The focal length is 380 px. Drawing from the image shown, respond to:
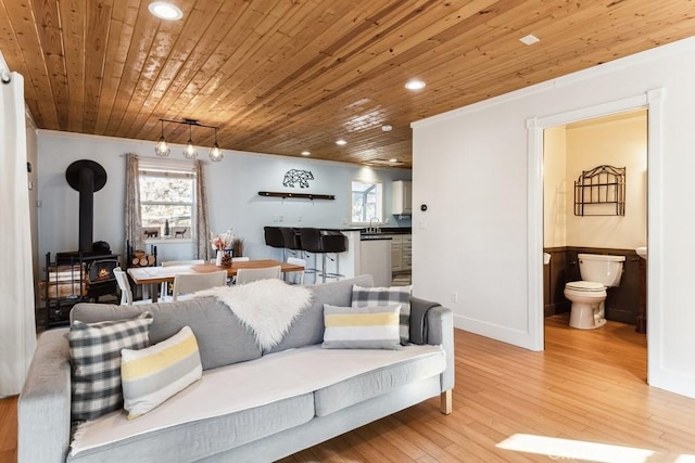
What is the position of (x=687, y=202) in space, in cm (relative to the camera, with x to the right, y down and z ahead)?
(238, -20, 267)

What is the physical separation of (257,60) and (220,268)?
2.13 m

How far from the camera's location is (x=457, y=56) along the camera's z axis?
9.38ft

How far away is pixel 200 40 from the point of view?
2.58m

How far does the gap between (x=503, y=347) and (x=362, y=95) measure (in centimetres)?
282

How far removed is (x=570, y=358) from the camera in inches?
135

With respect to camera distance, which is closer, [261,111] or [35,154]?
[261,111]

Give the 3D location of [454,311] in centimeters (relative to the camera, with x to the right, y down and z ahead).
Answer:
(124, 93, 443)

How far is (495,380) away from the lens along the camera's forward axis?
117 inches

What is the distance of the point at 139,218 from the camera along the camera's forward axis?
19.3ft

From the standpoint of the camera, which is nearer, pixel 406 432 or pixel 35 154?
pixel 406 432

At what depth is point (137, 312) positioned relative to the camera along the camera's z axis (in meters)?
1.99

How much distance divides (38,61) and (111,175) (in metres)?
3.13

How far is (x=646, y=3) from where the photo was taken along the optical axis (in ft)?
7.04

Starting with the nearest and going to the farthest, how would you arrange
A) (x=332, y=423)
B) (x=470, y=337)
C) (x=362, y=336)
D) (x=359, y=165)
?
(x=332, y=423) < (x=362, y=336) < (x=470, y=337) < (x=359, y=165)

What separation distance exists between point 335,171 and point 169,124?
12.1 feet

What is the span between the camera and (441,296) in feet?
15.0

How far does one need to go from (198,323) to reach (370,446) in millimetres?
1173

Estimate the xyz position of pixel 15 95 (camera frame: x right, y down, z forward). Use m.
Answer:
(-2.45, -1.00, 2.82)

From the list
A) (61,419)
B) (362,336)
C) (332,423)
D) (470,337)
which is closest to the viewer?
(61,419)

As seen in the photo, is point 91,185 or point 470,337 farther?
point 91,185

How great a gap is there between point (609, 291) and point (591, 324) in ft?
2.17

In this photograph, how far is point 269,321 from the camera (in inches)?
92.3
